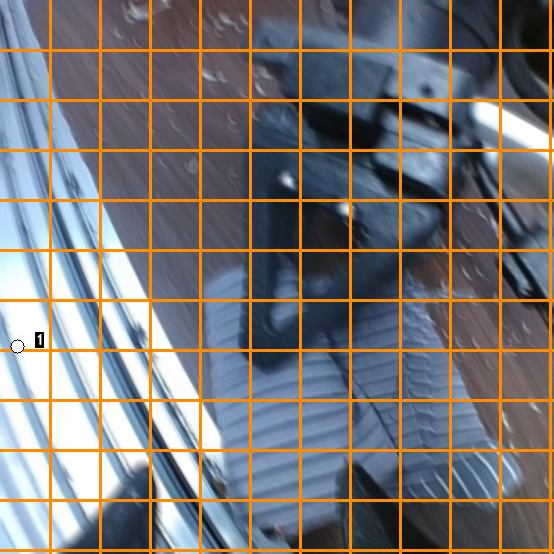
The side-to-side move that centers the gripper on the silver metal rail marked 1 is 4.5 inches left.
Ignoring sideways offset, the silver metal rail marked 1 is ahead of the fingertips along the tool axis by 3.2 inches.
